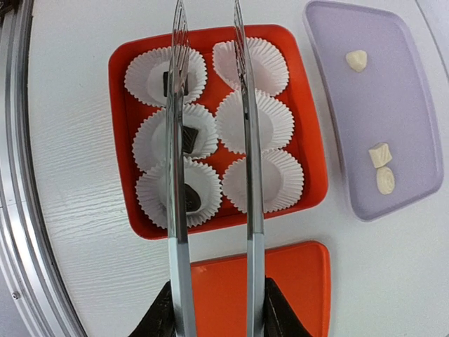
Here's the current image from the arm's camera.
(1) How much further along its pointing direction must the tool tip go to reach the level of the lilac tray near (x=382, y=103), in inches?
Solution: Around 8.9 inches to go.
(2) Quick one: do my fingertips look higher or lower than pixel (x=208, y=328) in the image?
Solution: The fingertips are higher in the image.
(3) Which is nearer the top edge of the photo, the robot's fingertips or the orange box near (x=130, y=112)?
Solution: The orange box near (x=130, y=112) is closer to the top edge than the robot's fingertips.
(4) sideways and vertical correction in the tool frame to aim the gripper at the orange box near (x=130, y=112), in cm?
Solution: Shift 9.5 centimeters left and 3.4 centimeters up.
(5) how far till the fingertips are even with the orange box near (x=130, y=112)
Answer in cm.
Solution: About 18.8 centimeters.
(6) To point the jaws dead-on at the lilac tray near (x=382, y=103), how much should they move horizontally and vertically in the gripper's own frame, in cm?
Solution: You'd move 23.2 centimeters right and 4.7 centimeters up.
